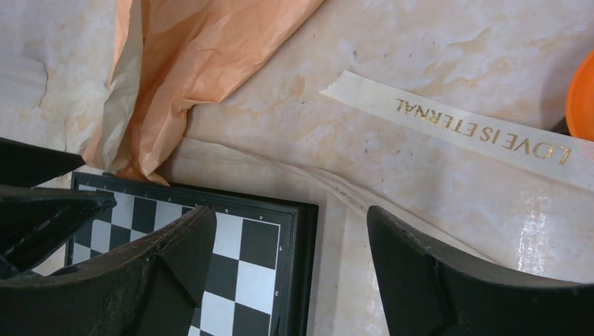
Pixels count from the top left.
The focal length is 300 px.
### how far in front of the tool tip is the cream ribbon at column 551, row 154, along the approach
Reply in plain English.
Along the gripper's pointing direction, the cream ribbon at column 551, row 154 lies ahead of the fingertips by 4 cm.

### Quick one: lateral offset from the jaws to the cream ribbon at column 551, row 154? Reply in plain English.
Seen from the wrist camera, the cream ribbon at column 551, row 154 is offset from the fingertips by 15 cm to the right.

